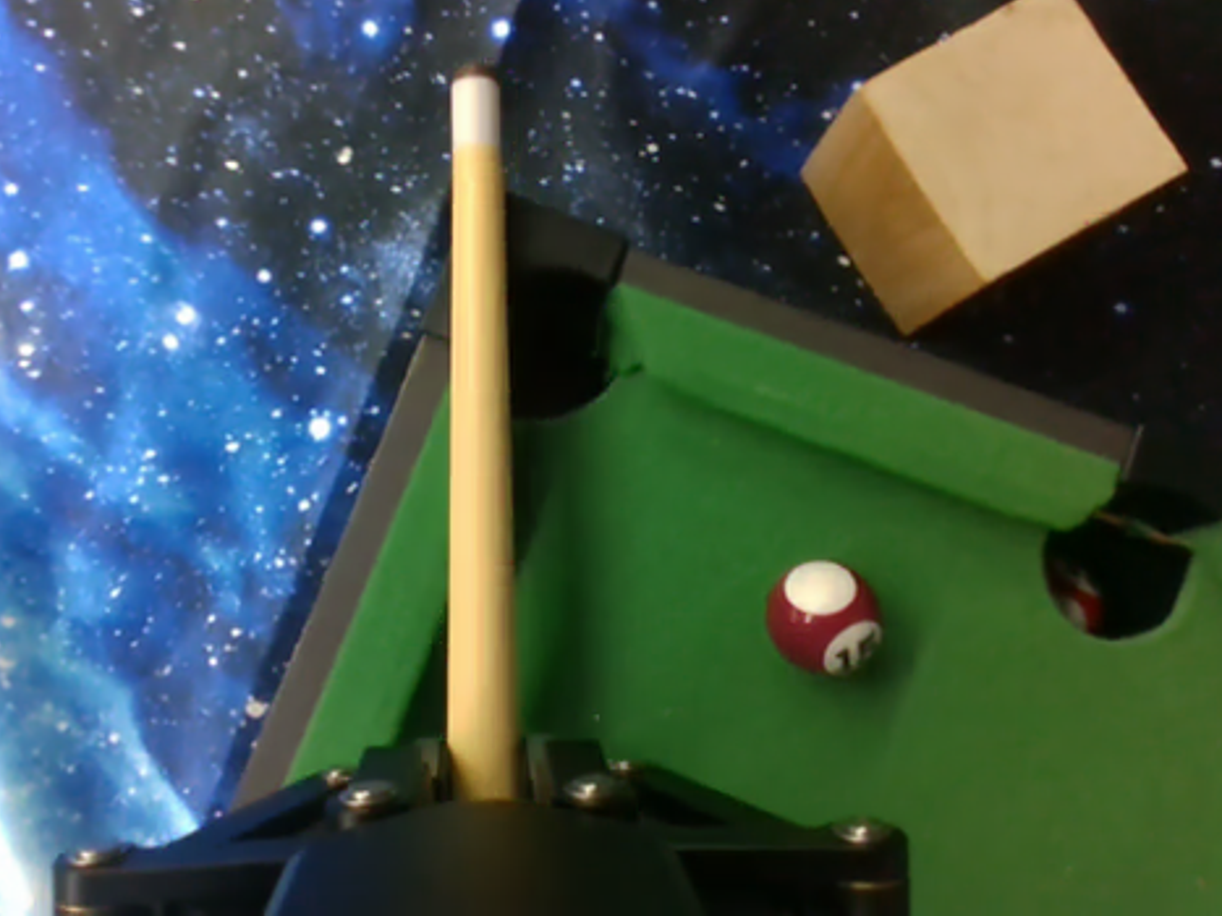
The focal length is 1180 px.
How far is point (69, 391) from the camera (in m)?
0.34
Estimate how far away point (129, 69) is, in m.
0.35
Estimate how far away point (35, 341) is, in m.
0.34
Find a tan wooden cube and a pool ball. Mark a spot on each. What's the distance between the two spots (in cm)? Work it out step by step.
Tan wooden cube: at (990, 145), depth ≈ 28.4 cm
Pool ball: at (822, 618), depth ≈ 25.2 cm
Difference across the image ≈ 11.9 cm
Depth difference = 28.4 − 25.2 = 3.2 cm
Straight-line distance = √(difference across the image² + depth difference²) = √(11.9² + 3.2²) = 12.3 cm
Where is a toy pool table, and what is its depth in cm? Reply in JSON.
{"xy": [1021, 812], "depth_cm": 26.9}
